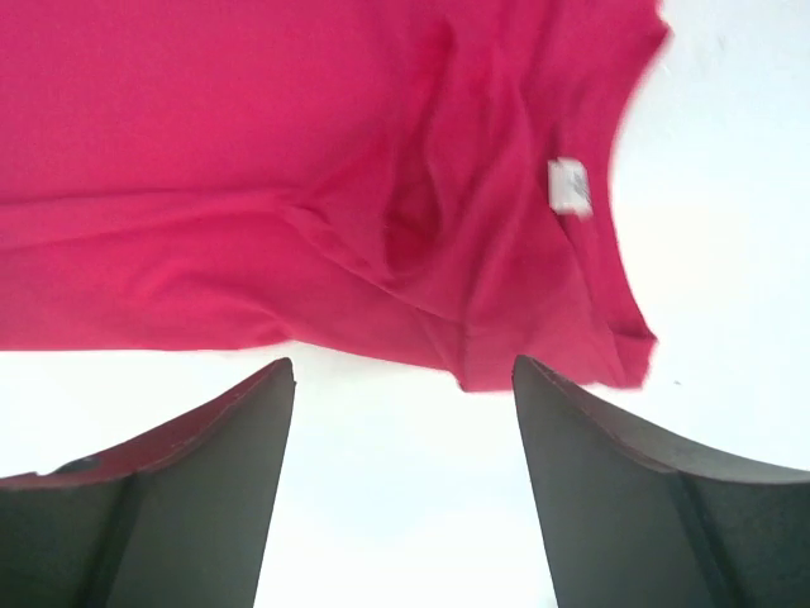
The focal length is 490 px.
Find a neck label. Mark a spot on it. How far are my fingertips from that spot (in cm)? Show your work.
Where the fingertips would meet: pixel (403, 368), depth: about 14.9 cm
Neck label: pixel (570, 186), depth: about 26.1 cm
Ahead = object depth - fingertip depth = 26.1 - 14.9 = 11.2 cm
Right of the fingertips: about 8.8 cm
Down from the fingertips: about -8.3 cm
Distance = sqrt(ahead^2 + right^2 + down^2) = sqrt(11.2^2 + 8.8^2 + (-8.3)^2) = 16.5 cm
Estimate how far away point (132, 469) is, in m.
0.070
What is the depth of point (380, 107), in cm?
29.9
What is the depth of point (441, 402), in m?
0.337
